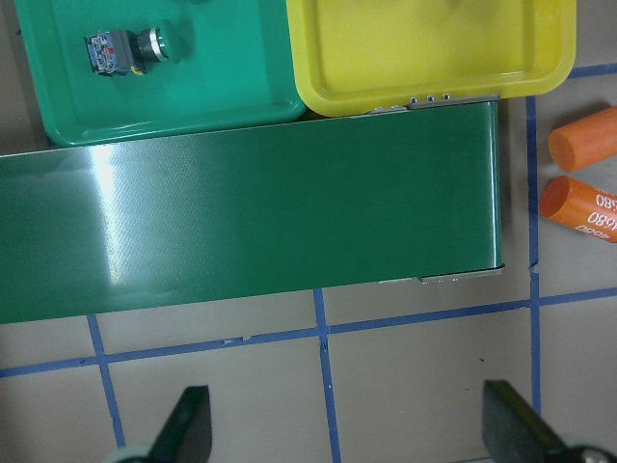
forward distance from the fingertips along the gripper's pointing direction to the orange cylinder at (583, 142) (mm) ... 277
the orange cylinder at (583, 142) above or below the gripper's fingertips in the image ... above
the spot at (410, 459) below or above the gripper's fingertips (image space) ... below
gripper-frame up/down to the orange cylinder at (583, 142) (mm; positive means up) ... +112
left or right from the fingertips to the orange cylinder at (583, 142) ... right
